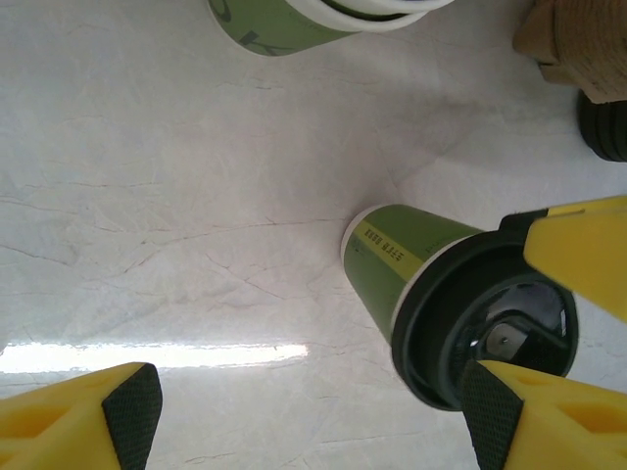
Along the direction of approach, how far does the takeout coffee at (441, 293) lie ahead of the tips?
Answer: 6.3 cm
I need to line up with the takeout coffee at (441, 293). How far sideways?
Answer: 5.4 cm to the right
